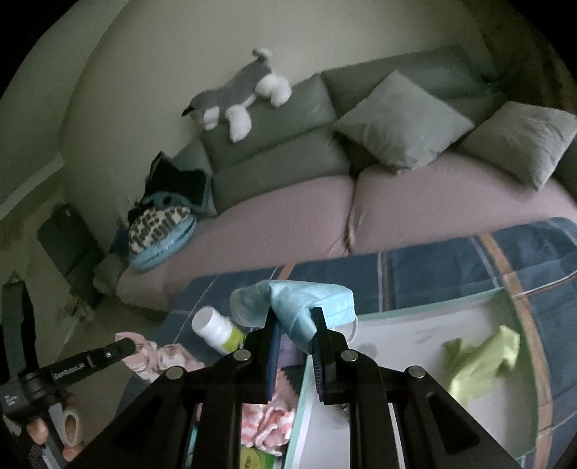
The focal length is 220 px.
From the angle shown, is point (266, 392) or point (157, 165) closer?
point (266, 392)

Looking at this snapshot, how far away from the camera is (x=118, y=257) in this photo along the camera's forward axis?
124.2cm

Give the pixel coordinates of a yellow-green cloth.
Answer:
(481, 358)

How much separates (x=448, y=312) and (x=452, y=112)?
27.73 inches

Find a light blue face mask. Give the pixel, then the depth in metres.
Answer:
(303, 298), 0.113 metres

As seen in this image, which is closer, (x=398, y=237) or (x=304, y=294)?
(x=304, y=294)

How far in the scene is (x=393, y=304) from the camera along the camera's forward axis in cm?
30.4

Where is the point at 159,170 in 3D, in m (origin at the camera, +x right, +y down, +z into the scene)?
(-0.871, -0.552, 1.198)

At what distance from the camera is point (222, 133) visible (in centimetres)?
104.1

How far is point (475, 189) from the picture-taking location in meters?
0.391

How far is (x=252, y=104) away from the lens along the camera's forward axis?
0.947m

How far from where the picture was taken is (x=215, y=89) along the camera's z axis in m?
0.923

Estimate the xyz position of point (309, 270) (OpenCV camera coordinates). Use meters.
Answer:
(0.037, 0.032, 0.457)

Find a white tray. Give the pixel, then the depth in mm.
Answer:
(407, 336), 255 mm

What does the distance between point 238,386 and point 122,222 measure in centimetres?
252.0

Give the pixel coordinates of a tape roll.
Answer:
(72, 427)

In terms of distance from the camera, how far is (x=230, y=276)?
57.3cm

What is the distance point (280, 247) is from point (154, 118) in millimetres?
1455

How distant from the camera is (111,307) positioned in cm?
221.9

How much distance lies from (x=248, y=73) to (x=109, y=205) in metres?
2.145

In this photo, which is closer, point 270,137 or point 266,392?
point 266,392
